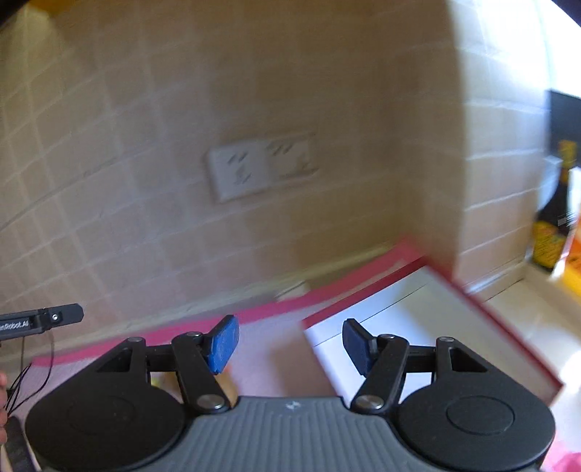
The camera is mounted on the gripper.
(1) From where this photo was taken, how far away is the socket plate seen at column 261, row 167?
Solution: Approx. 41.6 cm
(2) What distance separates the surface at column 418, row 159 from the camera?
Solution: Approx. 37.3 cm
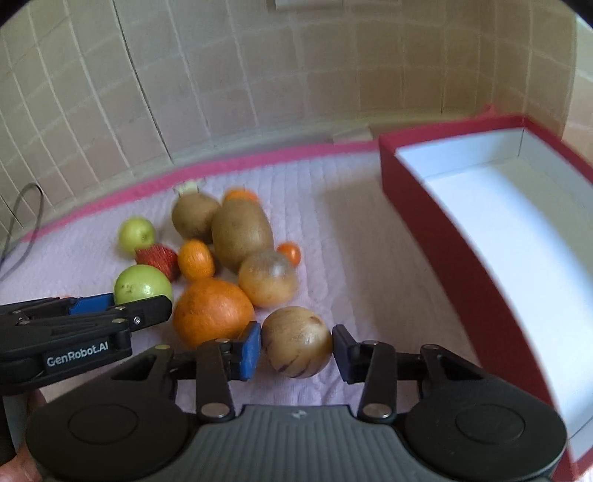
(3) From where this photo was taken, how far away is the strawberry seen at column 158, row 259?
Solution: Approx. 22.7 cm
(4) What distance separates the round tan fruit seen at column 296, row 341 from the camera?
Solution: Approx. 12.0 cm
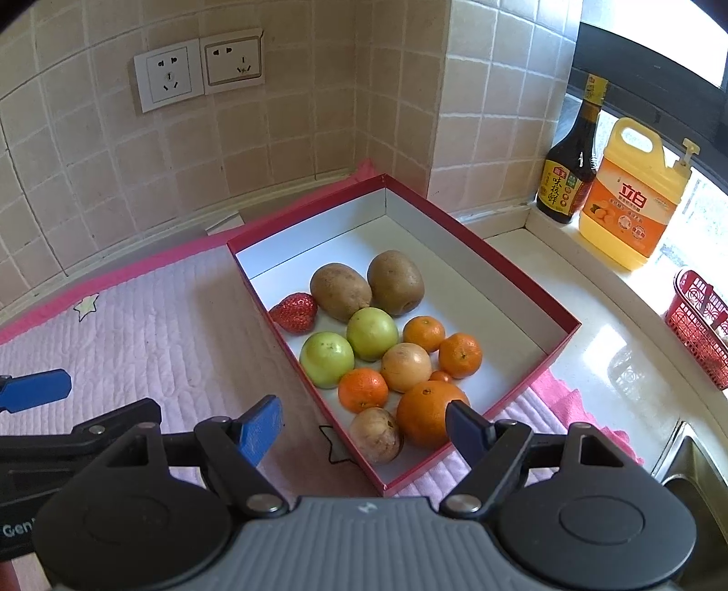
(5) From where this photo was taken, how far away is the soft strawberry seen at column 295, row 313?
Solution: Approx. 32.3 cm
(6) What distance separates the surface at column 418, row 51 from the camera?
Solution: Approx. 30.2 cm
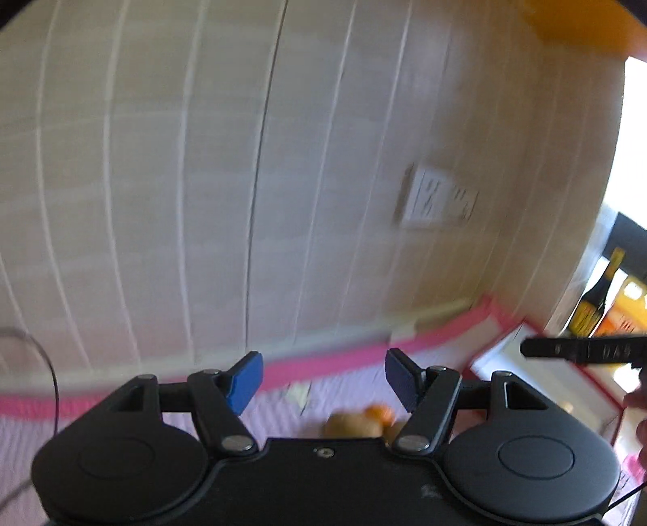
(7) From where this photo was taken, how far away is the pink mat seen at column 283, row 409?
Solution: Approx. 35.0 cm
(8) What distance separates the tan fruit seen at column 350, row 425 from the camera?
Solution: Approx. 31.0 cm
